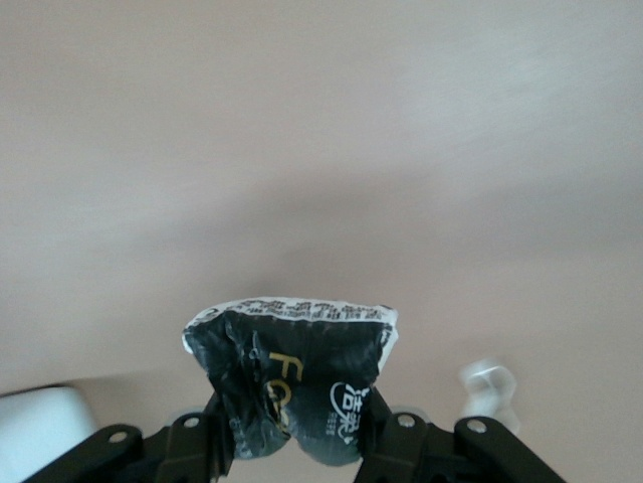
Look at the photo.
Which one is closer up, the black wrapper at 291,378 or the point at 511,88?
The black wrapper at 291,378
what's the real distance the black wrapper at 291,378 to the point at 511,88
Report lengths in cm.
About 27.0 cm
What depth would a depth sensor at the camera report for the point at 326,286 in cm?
About 33.7 cm
